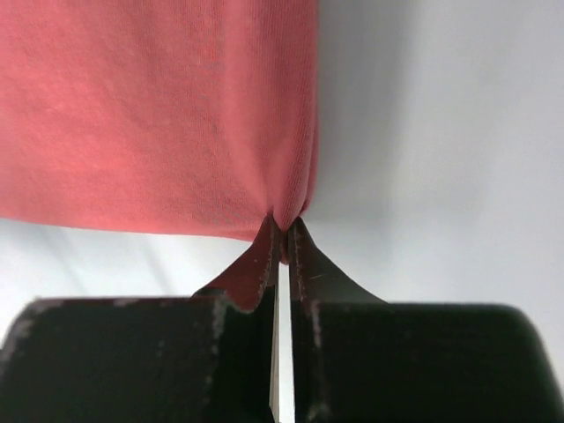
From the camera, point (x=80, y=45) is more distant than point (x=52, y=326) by 121 millimeters.
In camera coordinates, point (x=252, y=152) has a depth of 161 millimeters.
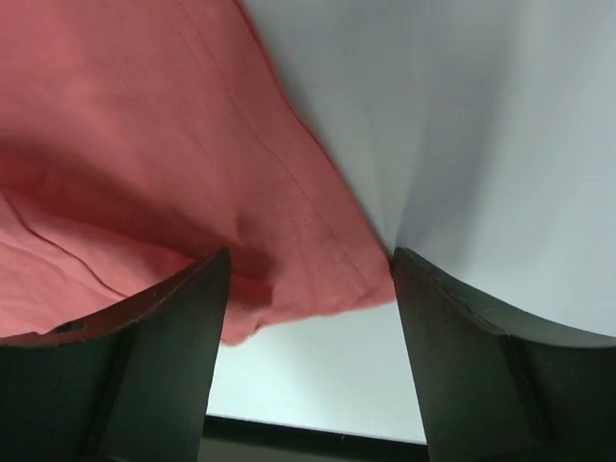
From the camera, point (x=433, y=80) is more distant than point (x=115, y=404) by 56 millimeters.
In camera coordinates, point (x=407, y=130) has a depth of 135 millimeters.
